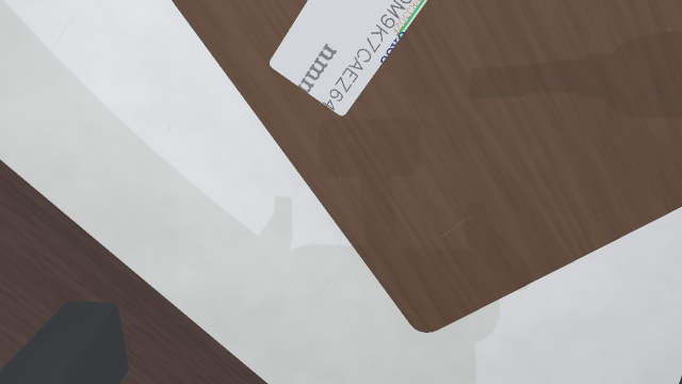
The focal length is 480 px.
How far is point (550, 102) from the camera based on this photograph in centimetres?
28.4

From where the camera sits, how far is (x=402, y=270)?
0.329 m

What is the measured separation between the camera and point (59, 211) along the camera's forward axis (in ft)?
2.354

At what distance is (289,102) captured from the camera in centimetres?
28.8

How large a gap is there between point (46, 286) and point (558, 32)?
2.129 feet

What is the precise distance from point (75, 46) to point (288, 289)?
0.204m

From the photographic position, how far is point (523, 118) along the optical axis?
0.288 metres

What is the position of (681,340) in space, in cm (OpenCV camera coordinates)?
(24.7, 10.8, 34.8)

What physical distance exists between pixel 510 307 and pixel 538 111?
141 mm

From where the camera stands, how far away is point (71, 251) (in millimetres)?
688

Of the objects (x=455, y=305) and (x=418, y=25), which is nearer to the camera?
(x=418, y=25)

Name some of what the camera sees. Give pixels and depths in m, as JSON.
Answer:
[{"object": "card", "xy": [341, 46], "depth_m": 0.274}]

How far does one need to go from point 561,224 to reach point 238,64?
0.749ft

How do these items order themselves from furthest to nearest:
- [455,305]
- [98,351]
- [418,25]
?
[455,305]
[418,25]
[98,351]

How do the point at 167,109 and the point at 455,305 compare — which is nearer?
the point at 167,109

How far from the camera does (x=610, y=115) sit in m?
0.286

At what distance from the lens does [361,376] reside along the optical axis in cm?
36.7

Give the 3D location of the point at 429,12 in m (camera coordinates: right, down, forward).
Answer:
(0.050, -0.100, 0.267)
